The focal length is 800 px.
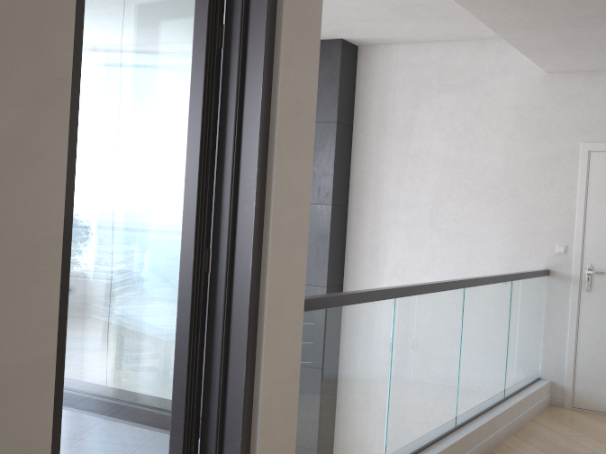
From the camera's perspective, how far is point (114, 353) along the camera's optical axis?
281 cm

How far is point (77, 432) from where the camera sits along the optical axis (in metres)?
2.87

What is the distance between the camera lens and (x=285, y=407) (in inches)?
112

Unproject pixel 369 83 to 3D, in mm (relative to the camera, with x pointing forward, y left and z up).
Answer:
(7284, -610, 1312)

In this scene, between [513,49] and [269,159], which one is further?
[513,49]

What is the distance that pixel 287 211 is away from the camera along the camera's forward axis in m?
2.76

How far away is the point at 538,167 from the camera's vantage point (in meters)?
6.48

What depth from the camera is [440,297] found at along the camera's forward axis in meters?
4.36

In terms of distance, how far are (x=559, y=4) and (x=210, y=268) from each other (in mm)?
2871

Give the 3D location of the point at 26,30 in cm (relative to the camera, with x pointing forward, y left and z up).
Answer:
(178, 61, 43)

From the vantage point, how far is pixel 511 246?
6.58 metres

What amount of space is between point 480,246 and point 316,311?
151 inches

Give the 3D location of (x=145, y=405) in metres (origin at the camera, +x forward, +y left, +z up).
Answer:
(2.77, 0.54, -0.62)

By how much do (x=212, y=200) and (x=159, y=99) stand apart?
39 cm

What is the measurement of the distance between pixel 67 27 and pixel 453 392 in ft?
11.2

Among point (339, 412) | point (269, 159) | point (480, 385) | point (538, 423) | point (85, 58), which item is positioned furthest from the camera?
point (538, 423)

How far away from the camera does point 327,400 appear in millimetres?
3294

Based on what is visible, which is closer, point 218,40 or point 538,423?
point 218,40

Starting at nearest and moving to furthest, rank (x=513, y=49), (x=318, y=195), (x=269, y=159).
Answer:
(x=269, y=159) < (x=513, y=49) < (x=318, y=195)

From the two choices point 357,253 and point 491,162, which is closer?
point 491,162

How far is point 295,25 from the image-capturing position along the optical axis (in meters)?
2.74

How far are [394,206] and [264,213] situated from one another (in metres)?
4.54

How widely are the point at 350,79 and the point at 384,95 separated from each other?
0.34m
